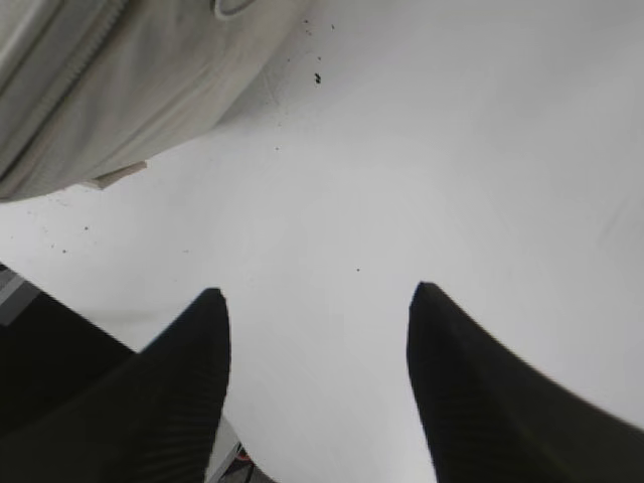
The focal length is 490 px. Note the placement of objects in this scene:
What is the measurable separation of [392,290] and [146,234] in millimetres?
140

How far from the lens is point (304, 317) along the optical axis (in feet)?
0.895

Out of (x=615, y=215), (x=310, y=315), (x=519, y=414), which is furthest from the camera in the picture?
(x=310, y=315)

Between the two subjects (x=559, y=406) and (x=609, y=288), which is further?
(x=609, y=288)

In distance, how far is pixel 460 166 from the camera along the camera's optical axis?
0.753 ft

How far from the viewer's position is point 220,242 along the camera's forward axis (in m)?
0.269

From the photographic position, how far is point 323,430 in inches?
11.56

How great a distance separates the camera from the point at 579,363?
9.75 inches

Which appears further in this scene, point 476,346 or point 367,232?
point 367,232

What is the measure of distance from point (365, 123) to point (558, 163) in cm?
8.8

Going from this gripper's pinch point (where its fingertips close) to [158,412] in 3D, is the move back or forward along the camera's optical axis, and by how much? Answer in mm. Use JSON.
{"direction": "back", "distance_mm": 48}

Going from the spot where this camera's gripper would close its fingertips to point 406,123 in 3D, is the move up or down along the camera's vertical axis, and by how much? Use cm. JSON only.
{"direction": "up", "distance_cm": 7.2}

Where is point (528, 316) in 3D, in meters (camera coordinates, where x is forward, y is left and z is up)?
(0.245, -0.101, -0.046)

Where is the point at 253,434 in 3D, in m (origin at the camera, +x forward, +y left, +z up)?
(0.306, 0.044, -0.130)

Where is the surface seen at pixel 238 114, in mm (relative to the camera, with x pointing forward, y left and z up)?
(244, 42, 54)

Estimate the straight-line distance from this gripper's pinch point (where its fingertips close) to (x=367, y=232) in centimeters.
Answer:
13.2

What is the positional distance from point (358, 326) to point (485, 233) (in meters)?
0.083

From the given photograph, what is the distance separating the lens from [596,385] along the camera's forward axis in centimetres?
24.9

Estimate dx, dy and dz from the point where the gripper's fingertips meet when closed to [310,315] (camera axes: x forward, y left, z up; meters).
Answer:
(0.150, 0.006, -0.025)

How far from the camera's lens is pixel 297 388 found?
0.289 metres

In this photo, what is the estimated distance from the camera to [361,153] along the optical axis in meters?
0.237

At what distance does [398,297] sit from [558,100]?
11.8 centimetres

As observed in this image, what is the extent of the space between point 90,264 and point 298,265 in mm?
127

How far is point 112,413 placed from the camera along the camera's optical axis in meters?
0.070

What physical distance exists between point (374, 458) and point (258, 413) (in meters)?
0.074

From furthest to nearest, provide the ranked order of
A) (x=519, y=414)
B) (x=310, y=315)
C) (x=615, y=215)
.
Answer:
(x=310, y=315), (x=615, y=215), (x=519, y=414)

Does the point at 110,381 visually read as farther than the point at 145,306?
No
